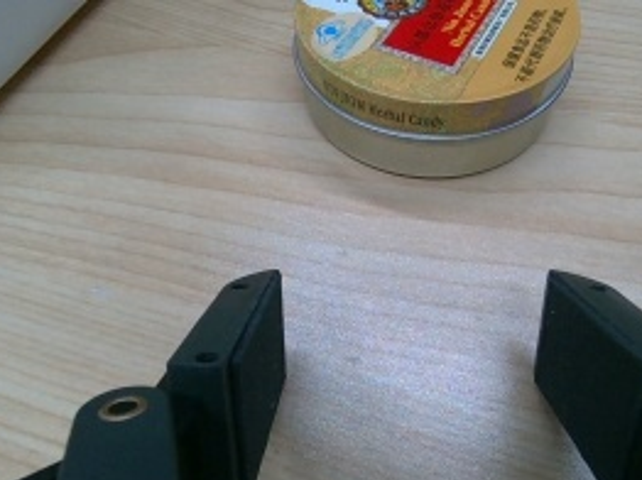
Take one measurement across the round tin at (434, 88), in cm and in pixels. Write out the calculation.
Physical size ~ 6.0 cm
Opposite edges: (307, 88), (562, 88)
Size in pixels = 562 - 307 = 255 px
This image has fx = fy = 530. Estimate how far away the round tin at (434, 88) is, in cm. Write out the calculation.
Depth = focal length * physical size / size in pixels = 530 * 6.0 / 255 = 12.5 cm
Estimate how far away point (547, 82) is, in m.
0.119
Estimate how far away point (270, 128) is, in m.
0.143
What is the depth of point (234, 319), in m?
0.076
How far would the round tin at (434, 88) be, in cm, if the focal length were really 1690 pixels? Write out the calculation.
Depth = focal length * physical size / size in pixels = 1690 * 6.0 / 255 = 39.8 cm
